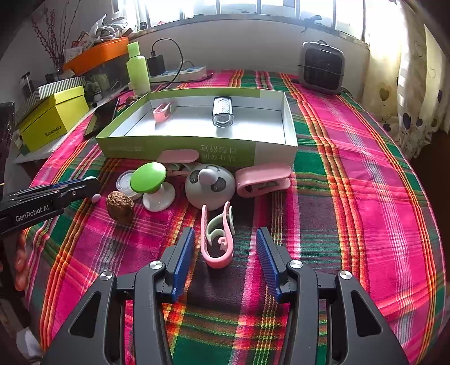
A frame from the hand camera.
What's the real length of the pink clip at (x=256, y=180), longest dimension? Reply in plain English.
=> Approximately 4 cm.
Is the pink clip at (x=256, y=180)'s width under 1 cm?
=> no
